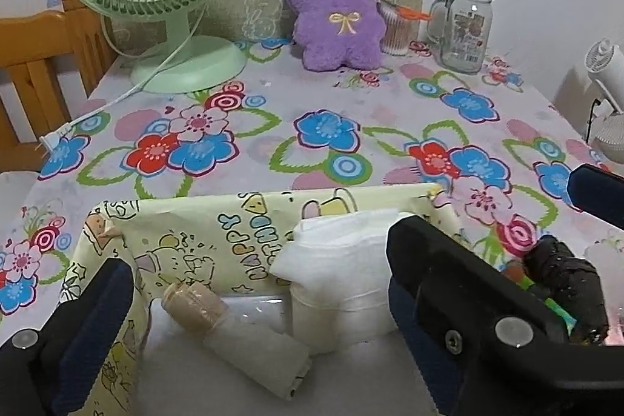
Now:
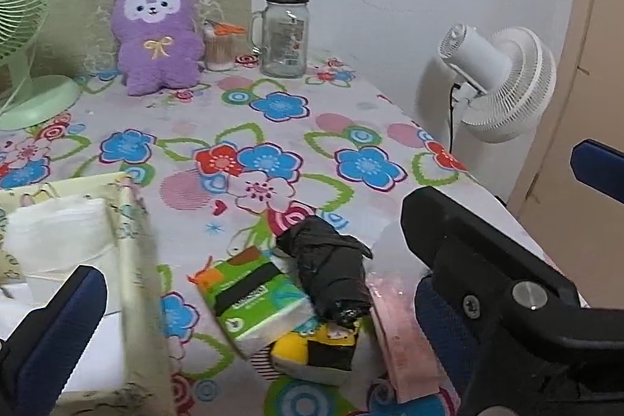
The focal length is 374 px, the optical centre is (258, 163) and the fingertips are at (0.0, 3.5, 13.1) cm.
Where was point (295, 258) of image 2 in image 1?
[544, 281]
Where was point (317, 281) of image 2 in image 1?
[579, 306]
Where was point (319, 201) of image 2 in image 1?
[534, 216]
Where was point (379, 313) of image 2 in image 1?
[610, 335]
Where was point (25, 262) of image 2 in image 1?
[315, 290]
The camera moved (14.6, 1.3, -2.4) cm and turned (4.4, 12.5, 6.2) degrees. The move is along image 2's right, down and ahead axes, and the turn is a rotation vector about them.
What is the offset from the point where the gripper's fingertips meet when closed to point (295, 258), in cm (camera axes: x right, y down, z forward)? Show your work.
Same point in image 1: (544, 281)
Lens distortion: too large to triangulate
Depth ≈ 25.9 cm
Right of the camera ≈ 2.7 cm
Down from the camera ≈ 6.8 cm
Offset = (right, down, depth) − fingertips = (2.7, 6.8, 25.9) − (0.0, 3.5, 13.1) = (2.7, 3.3, 12.8) cm
If I closed now, would that point be between the fingertips? no
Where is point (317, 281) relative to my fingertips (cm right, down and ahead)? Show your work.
Same point in image 1: (579, 306)
Lens distortion: too large to triangulate
Depth ≈ 22.6 cm
Right of the camera ≈ 3.7 cm
Down from the camera ≈ 7.5 cm
Offset = (right, down, depth) − fingertips = (3.7, 7.5, 22.6) − (0.0, 3.5, 13.1) = (3.7, 4.0, 9.5) cm
If I closed now, would that point be between the fingertips? no
